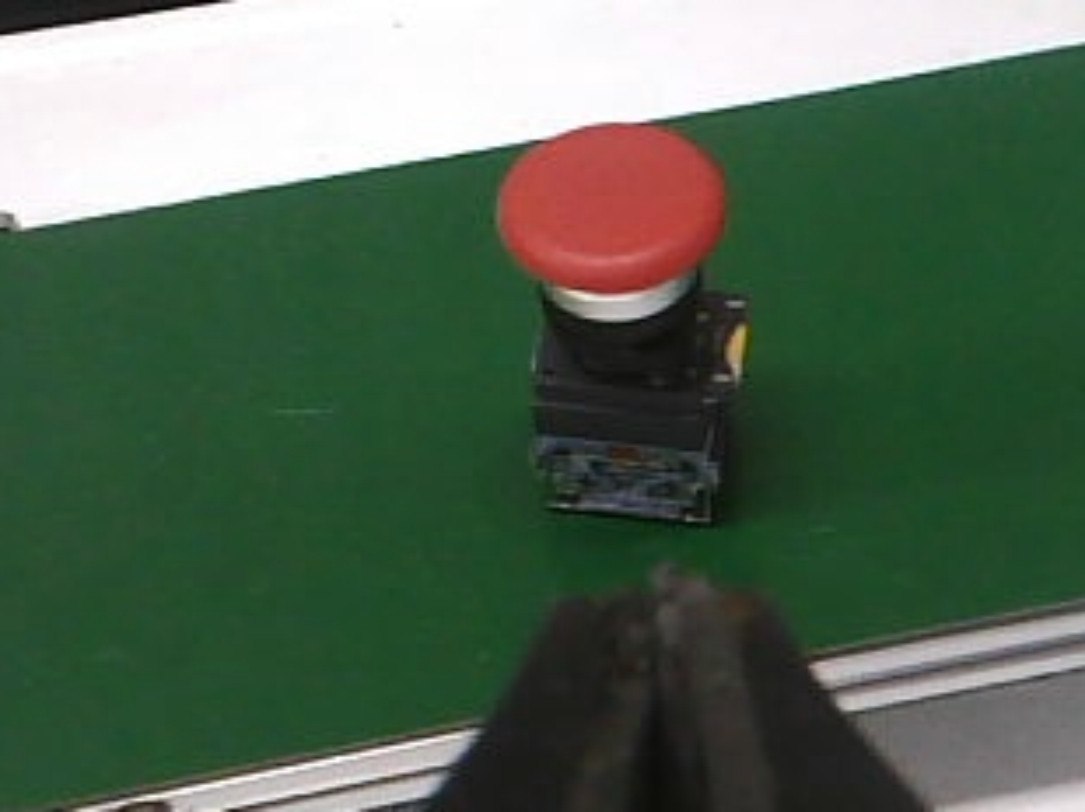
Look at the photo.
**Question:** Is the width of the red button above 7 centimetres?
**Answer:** no

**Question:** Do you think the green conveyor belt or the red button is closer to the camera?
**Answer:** the red button

